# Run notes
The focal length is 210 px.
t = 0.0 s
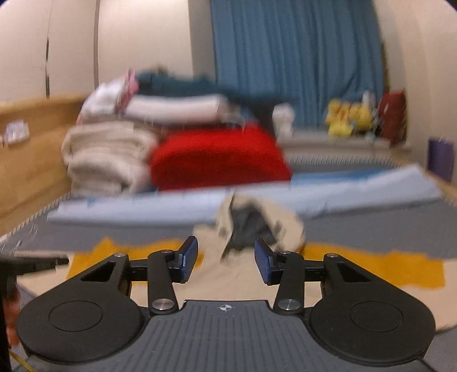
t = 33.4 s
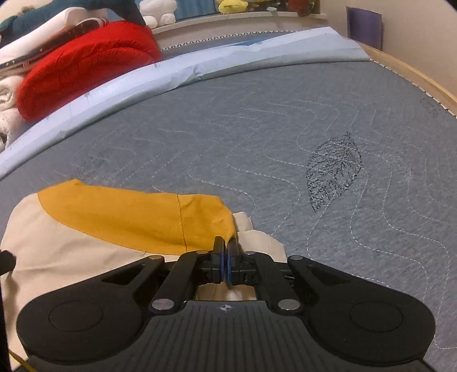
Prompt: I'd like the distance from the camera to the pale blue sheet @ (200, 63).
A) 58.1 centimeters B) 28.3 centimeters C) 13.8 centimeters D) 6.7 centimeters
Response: A

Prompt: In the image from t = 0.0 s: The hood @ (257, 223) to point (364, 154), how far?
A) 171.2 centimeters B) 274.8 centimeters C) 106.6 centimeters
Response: C

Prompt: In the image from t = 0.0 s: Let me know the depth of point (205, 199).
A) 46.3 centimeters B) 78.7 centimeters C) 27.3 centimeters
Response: B

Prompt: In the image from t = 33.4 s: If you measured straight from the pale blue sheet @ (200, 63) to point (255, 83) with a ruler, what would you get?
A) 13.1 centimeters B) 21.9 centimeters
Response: B

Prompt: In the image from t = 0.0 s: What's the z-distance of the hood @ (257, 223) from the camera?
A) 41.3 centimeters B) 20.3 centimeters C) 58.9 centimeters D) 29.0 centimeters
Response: C

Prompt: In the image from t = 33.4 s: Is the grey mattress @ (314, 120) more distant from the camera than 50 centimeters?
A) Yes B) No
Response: B

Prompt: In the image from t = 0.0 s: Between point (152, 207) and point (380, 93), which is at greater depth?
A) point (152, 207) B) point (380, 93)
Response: B

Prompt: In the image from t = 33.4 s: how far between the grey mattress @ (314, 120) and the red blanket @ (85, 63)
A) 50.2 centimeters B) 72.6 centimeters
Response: B

